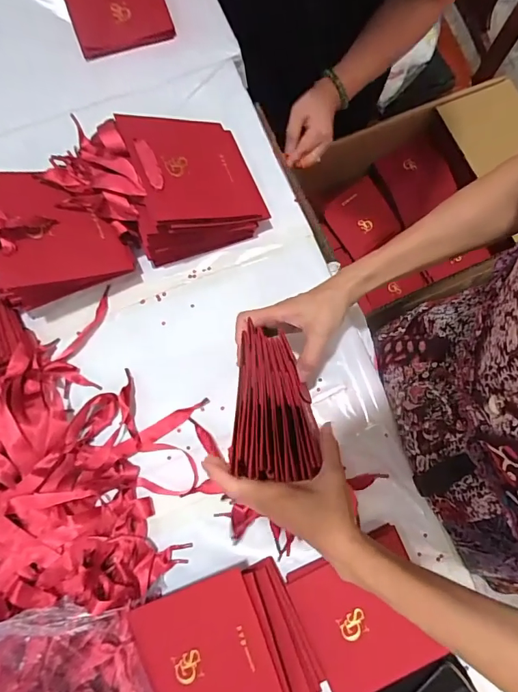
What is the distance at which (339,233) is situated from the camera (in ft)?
3.134

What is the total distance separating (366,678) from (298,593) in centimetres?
11.0

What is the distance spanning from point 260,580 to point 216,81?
673 mm

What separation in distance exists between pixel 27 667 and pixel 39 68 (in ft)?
2.549

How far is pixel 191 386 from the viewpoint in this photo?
567 mm

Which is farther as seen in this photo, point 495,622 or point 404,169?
point 404,169

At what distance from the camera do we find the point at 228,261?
0.601m

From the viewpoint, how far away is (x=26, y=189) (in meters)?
0.546

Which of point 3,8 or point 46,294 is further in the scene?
point 3,8

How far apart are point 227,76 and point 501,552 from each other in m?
0.725

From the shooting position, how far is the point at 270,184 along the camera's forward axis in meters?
0.611

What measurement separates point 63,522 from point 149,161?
0.422 metres

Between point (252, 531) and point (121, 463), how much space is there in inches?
7.13

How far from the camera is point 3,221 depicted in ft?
1.647

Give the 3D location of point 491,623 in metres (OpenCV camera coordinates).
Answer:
(0.183, 0.219, 0.299)

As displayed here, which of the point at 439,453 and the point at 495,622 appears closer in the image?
the point at 495,622

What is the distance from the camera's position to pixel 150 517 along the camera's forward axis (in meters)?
0.525

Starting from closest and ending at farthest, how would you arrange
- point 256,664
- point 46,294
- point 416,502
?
1. point 256,664
2. point 416,502
3. point 46,294

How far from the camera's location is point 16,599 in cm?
47.0

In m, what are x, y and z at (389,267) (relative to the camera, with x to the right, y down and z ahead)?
(0.143, -0.081, 0.444)

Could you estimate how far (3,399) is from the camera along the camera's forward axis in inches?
21.23

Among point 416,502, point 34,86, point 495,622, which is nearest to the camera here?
point 495,622

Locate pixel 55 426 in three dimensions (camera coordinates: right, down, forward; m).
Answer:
(-0.240, 0.103, 0.550)
